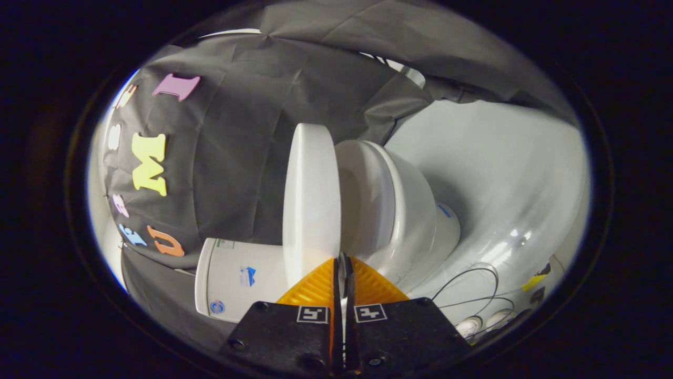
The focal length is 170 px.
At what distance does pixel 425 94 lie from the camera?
0.44 metres

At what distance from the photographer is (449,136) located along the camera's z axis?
37.7 centimetres

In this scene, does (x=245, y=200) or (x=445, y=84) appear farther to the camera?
(x=245, y=200)

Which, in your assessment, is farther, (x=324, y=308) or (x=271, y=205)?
(x=271, y=205)

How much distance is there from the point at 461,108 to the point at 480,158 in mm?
197

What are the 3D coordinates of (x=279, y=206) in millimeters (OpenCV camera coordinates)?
(-379, 103, 989)

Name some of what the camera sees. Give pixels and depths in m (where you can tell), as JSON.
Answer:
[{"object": "pale floor", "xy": [515, 173]}, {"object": "toilet lid", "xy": [310, 200]}, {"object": "tank", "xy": [241, 277], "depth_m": 0.388}, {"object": "seat", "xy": [368, 195]}, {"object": "black cloth wall", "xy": [236, 131]}]

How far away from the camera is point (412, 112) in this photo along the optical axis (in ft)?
1.76

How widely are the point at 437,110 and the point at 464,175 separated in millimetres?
283

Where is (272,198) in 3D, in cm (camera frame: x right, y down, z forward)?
(-40.4, 4.3, 94.0)

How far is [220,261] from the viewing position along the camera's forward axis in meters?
0.40

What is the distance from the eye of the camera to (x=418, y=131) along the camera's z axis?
1.678ft

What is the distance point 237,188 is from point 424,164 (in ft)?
2.96

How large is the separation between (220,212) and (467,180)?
3.883 feet

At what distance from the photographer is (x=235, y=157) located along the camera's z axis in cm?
71.3

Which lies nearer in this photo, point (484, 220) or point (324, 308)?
point (324, 308)

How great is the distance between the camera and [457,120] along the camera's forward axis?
34.7cm

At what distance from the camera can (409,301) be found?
6.4cm
